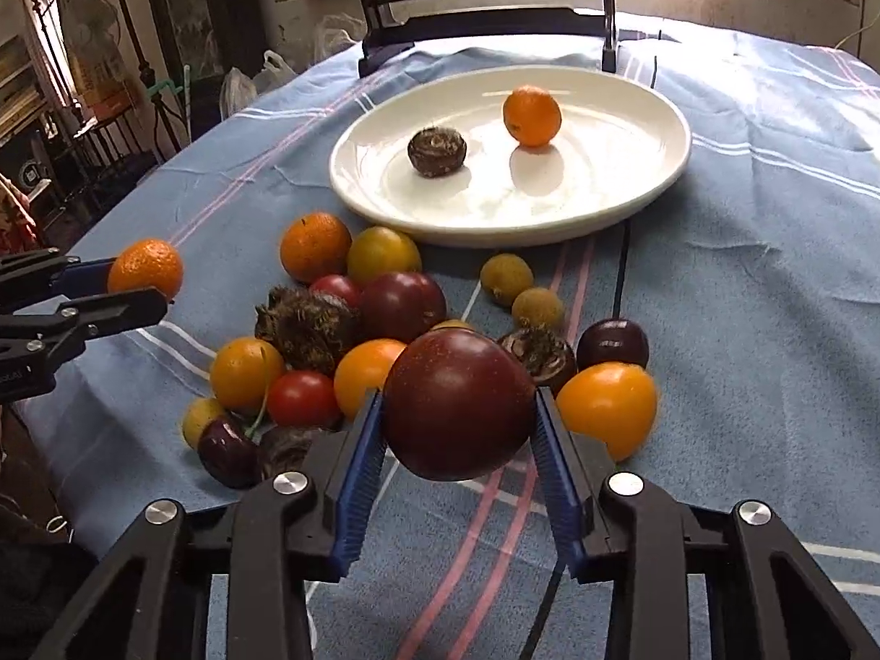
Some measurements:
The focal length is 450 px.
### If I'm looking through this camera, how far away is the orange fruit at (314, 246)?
24.0 cm

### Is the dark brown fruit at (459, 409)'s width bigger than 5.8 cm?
No

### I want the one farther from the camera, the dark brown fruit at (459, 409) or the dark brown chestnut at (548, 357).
The dark brown chestnut

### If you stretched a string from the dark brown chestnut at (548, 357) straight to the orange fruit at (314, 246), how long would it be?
14.4 cm

